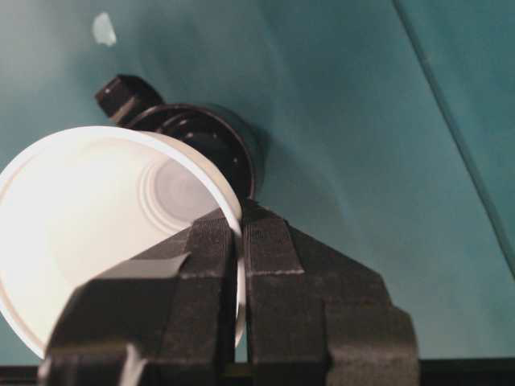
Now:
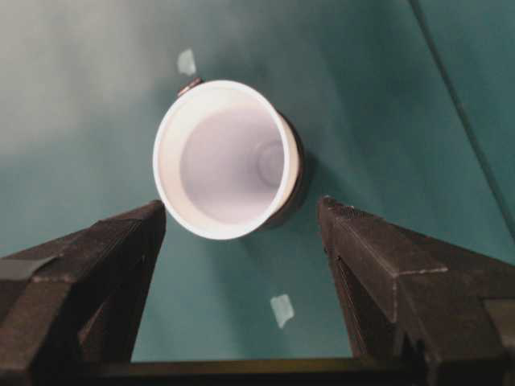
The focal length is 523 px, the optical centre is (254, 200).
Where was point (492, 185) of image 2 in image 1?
[460, 149]
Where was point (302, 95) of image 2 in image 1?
[244, 61]
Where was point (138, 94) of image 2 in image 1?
[53, 73]
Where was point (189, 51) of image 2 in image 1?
[105, 14]
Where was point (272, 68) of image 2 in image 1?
[206, 30]
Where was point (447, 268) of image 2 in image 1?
on the gripper
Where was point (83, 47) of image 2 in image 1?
out of view
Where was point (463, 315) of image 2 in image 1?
on the gripper
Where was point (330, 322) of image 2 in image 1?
hidden
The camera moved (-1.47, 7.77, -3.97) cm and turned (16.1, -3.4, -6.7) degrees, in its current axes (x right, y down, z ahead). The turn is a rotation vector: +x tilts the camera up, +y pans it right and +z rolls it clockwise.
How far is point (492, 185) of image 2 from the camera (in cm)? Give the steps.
Match in image 1: (460, 149)
Lens distortion: small
Corrected for the turn = (460, 149) rotated by (-16.1, 3.4, 6.7) degrees = (497, 325)
Disparity in y = 325 - 185 = 140 px
Pixels from centre = 325 - 200 = 125 px
Depth = (focal length * move down - pixels from centre * move ahead) / disparity = (523 * 7.77 - 125 * (-3.97)) / 140 = (4063.71 - (-496.25)) / 140 = 4559.96 / 140 = 32.6 cm
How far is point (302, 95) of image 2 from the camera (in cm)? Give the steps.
Match in image 1: (244, 61)
Lens distortion: small
Corrected for the turn = (244, 61) rotated by (-16.1, 3.4, 6.7) degrees = (282, 212)
Disparity in y = 212 - 95 = 117 px
Pixels from centre = 212 - 200 = 12 px
Depth = (focal length * move down - pixels from centre * move ahead) / disparity = (523 * 7.77 - 12 * (-3.97)) / 117 = (4063.71 - (-47.64)) / 117 = 4111.35 / 117 = 35.1 cm
